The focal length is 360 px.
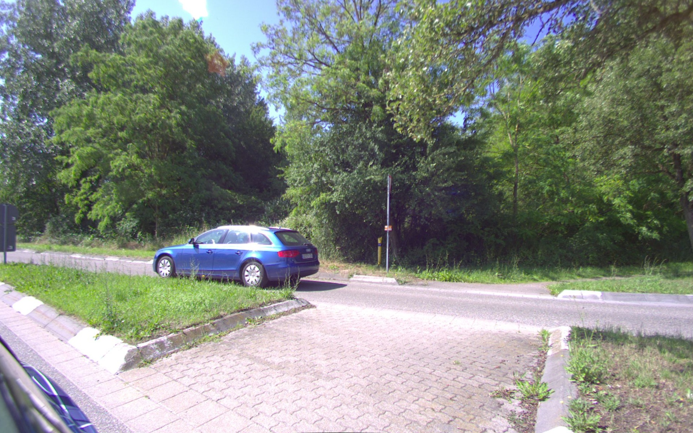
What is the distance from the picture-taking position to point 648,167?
10.0 meters

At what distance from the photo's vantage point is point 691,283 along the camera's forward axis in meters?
8.90

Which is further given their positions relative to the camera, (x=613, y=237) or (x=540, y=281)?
(x=613, y=237)

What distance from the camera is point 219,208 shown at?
21.1 meters

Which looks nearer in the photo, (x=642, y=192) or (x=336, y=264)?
(x=336, y=264)

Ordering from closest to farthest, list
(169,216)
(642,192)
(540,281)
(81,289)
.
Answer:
1. (81,289)
2. (540,281)
3. (642,192)
4. (169,216)

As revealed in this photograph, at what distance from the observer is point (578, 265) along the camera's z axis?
13433 mm

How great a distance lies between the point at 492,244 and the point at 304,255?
8.54 m

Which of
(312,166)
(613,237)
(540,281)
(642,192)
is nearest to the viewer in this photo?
(540,281)

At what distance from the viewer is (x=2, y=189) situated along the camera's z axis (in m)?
31.4

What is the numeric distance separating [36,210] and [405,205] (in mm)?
28657

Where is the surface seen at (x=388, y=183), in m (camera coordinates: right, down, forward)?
(1.45, -0.94, 10.95)

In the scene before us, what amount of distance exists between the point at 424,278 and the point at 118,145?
22.8 metres

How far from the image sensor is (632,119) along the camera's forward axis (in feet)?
31.0

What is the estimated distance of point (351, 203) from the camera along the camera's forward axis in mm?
12560

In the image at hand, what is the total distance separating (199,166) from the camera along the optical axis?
80.9ft

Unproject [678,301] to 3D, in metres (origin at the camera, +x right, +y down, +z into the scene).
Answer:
(6.78, 1.69, 7.23)

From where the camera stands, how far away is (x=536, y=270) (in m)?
11.9

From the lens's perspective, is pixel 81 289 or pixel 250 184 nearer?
pixel 81 289

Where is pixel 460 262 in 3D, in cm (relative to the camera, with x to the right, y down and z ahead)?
(470, 182, 1418)

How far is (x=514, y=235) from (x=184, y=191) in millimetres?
20579

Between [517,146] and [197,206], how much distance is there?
16840 millimetres

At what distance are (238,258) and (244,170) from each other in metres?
22.3
